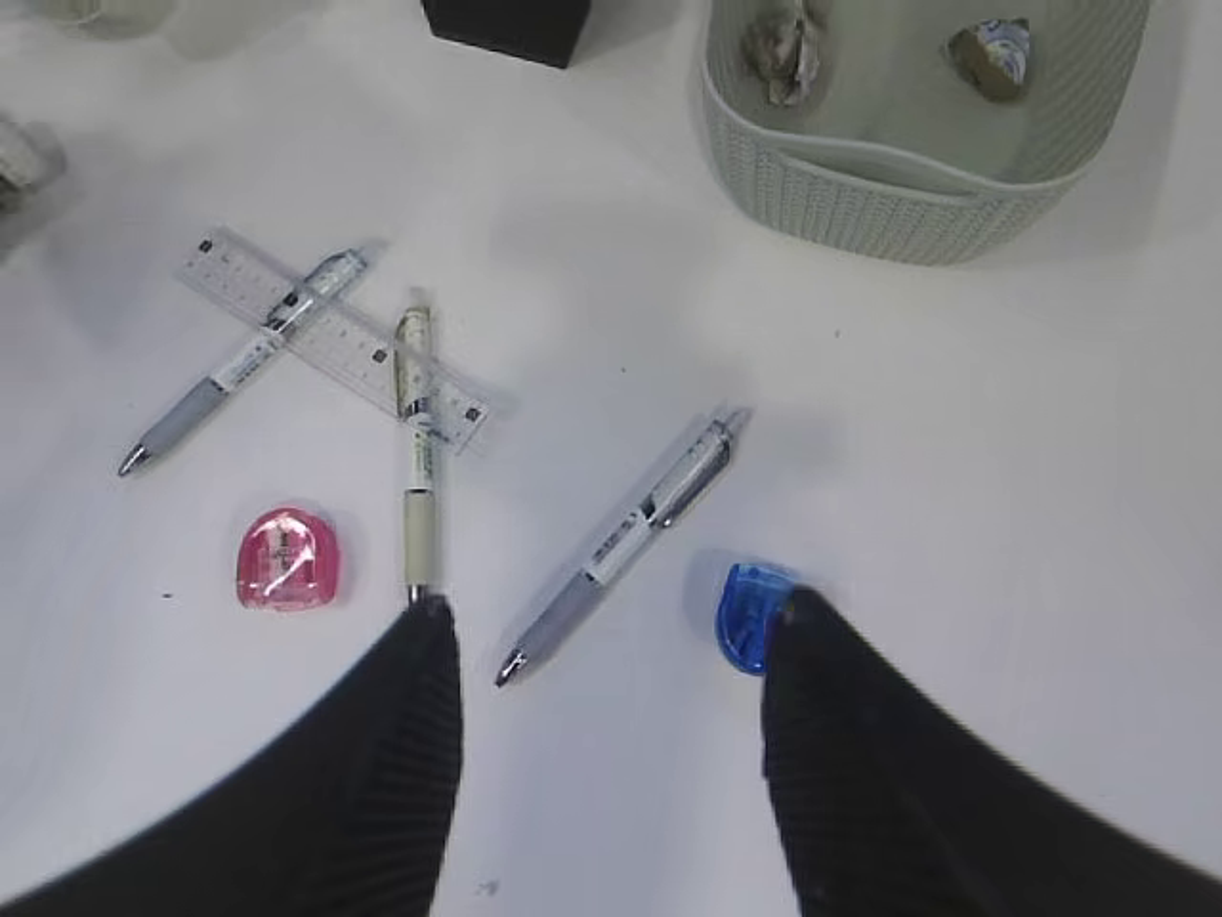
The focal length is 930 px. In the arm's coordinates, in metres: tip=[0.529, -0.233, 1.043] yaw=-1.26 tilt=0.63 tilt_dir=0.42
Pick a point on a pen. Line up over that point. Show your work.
Pen: at (707, 457)
Spot straight below the gripper: (648, 615)
Error right in the picture ≈ 0.026 m
Error up in the picture ≈ 0.063 m
Picture right, in the arm's axes = (cos(yaw), sin(yaw)) = (cos(-1.26), sin(-1.26)) = (0.306, -0.952)
Picture up, in the arm's axes = (-sin(yaw), cos(yaw)) = (0.952, 0.306)
Move = error right × picture right + error up × picture up = 0.026 × (0.306, -0.952) + 0.063 × (0.952, 0.306) = (0.068, -0.005) m
Goal = tip + move = (0.529, -0.233) + (0.068, -0.005) = (0.597, -0.238) m
Distance to move = √(0.068² + (-0.005)²) = 0.068 m
Lined up to begin with (within 0.02 m)? 0.068 ≥ 0.02, so no
